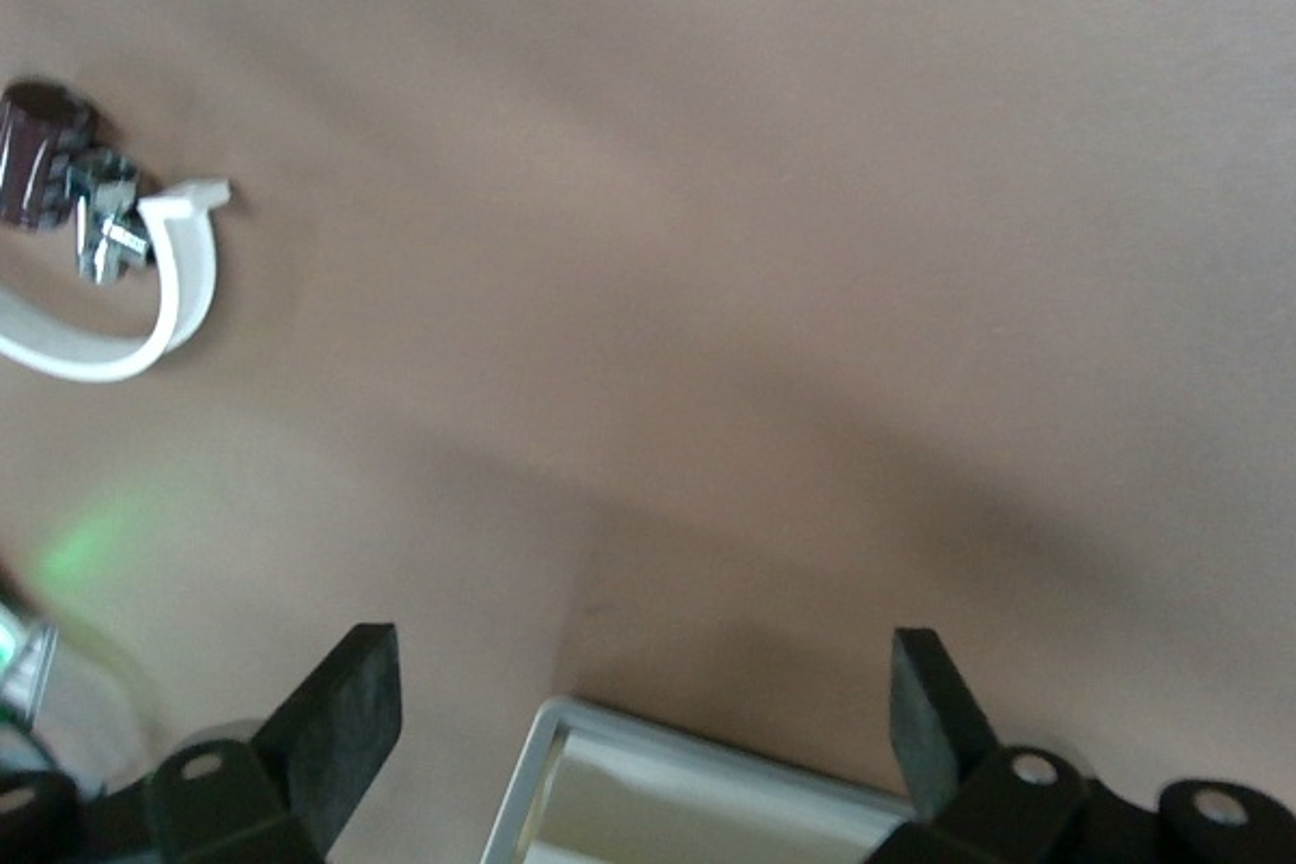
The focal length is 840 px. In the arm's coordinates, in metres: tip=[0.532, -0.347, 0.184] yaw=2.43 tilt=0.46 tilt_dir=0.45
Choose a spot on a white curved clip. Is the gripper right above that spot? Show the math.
White curved clip: at (35, 341)
Going straight down, the gripper lands at: (761, 281)
Gap right in the picture ≈ -0.357 m
Gap up in the picture ≈ -0.052 m
Picture right, in the arm's axes = (cos(yaw), sin(yaw)) = (cos(2.43), sin(2.43)) = (-0.757, 0.653)
Picture up, in the arm's axes = (-sin(yaw), cos(yaw)) = (-0.653, -0.757)
Move = gap right × picture right + gap up × picture up = -0.357 × (-0.757, 0.653) + (-0.052) × (-0.653, -0.757) = (0.304, -0.194) m
New position = tip + move = (0.532, -0.347) + (0.304, -0.194) = (0.836, -0.541) m
Distance to move = √(0.304² + (-0.194)²) = 0.361 m
Lined up (within 0.02 m)? 0.361 ≥ 0.02, so no
